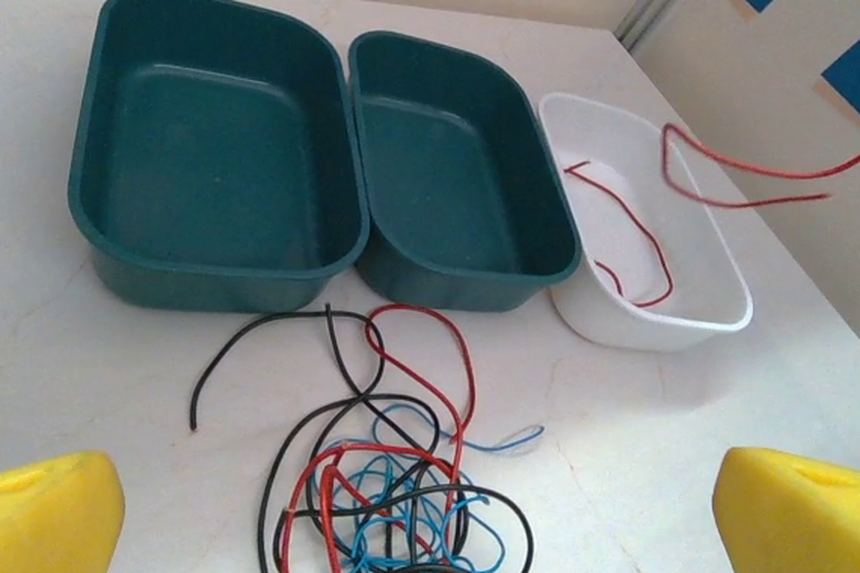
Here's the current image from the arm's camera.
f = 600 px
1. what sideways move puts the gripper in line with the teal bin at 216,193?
The sideways correction needed to align the end effector with the teal bin at 216,193 is 136 mm to the left.
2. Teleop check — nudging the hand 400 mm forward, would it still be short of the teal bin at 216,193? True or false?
false
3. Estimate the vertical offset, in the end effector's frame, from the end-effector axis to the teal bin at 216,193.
In the gripper frame, the vertical correction needed to align with the teal bin at 216,193 is 64 mm down.
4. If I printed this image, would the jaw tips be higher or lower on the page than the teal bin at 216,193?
The jaw tips are lower in the image.
